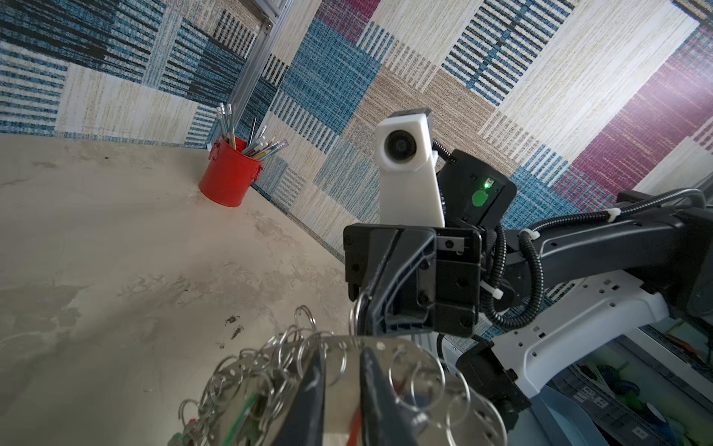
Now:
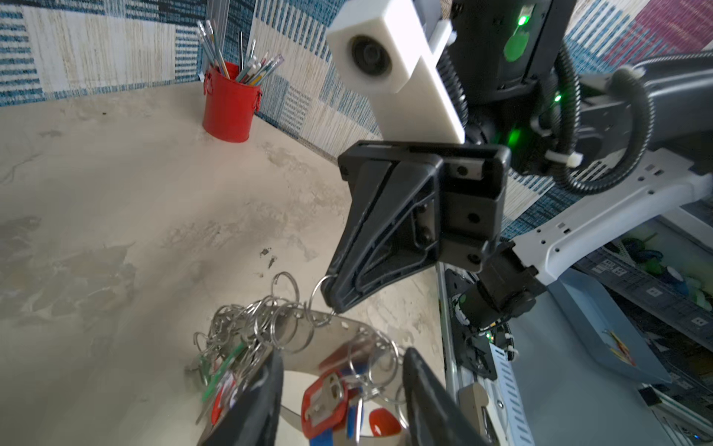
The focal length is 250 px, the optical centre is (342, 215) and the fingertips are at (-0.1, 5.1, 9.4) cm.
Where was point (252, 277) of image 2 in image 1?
[211, 346]
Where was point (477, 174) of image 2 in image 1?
[461, 246]
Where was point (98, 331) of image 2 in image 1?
[4, 383]
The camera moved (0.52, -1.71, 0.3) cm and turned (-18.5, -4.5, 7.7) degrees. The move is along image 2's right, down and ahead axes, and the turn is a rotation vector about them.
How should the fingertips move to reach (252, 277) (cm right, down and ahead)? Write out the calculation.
In image 1: (211, 346)
Lens distortion: small, but non-square pixels can throw off triangulation
Depth ~ 32.9 cm
Right of the camera ~ -11.8 cm
Down from the camera ~ 7.6 cm
Offset = (right, down, depth) - fingertips = (-11.8, 7.6, 32.9) - (-0.1, 5.1, 9.4) = (-11.7, 2.5, 23.5) cm
Between the fingers? no
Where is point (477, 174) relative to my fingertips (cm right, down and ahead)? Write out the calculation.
In image 1: (461, 246)
Lens distortion: small, but non-square pixels can throw off triangulation
Depth ~ 13.3 cm
Right of the camera = (x - centre x) * depth / focal length = (477 - 342) * 13.3 / 250 = 7.2 cm
Down from the camera = (y - centre y) * depth / focal length = (174 - 215) * 13.3 / 250 = -2.2 cm
Offset = (right, down, depth) - fingertips = (7.2, -2.2, 13.3) - (-0.1, 5.1, 9.4) = (7.3, -7.3, 3.9) cm
Between the fingers? no
